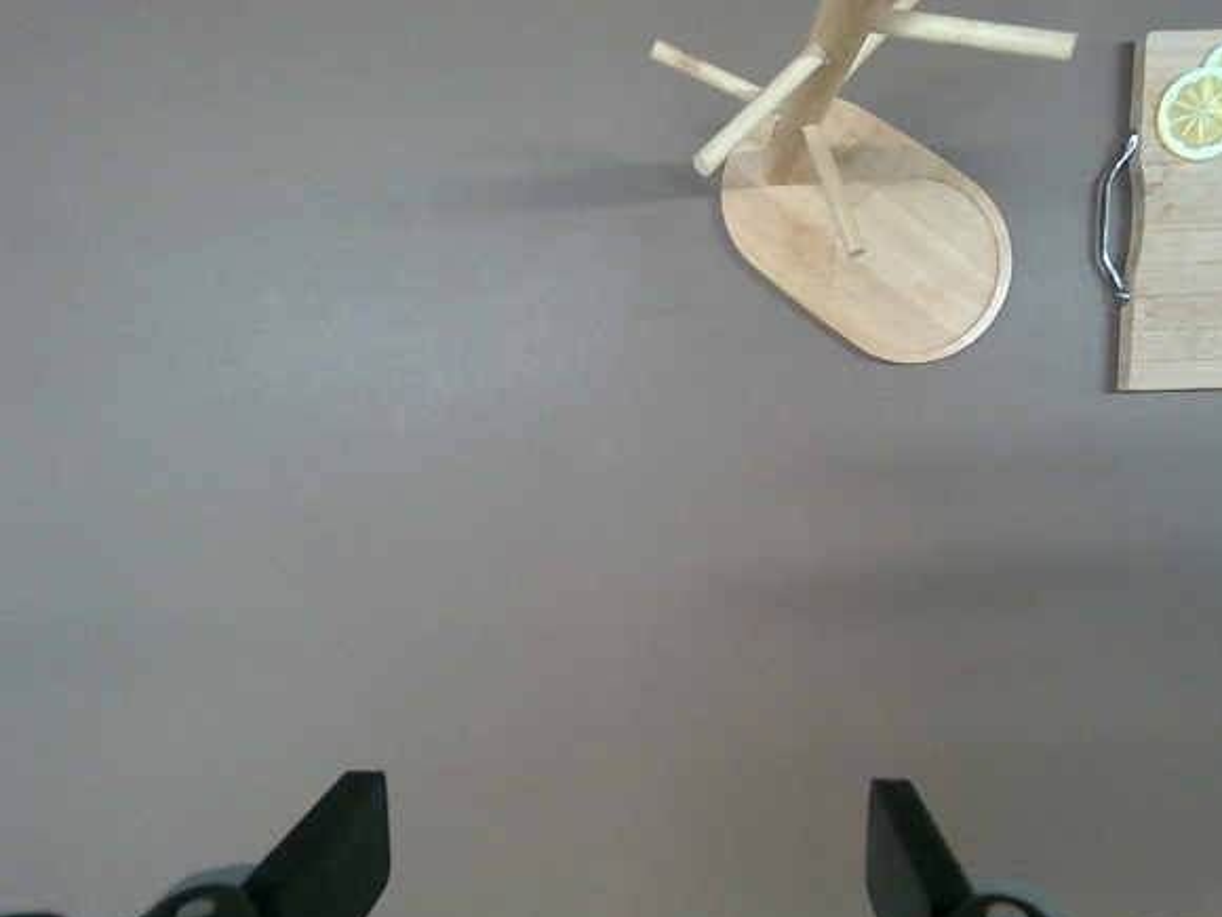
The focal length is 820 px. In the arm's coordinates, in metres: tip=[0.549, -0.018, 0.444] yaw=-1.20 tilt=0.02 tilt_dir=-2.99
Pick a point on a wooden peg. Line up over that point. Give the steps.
Wooden peg: at (812, 57)
Where the gripper would land: (671, 531)
Error right in the picture ≈ 0.068 m
Error up in the picture ≈ 0.234 m
Picture right, in the arm's axes = (cos(yaw), sin(yaw)) = (cos(-1.20), sin(-1.20)) = (0.362, -0.932)
Picture up, in the arm's axes = (-sin(yaw), cos(yaw)) = (0.932, 0.362)
Move = error right × picture right + error up × picture up = 0.068 × (0.362, -0.932) + 0.234 × (0.932, 0.362) = (0.243, 0.021) m
Goal = tip + move = (0.549, -0.018) + (0.243, 0.021) = (0.792, 0.003) m
Distance to move = √(0.243² + 0.021²) = 0.244 m
Lined up already (within 0.02 m)? 0.244 ≥ 0.02, so no
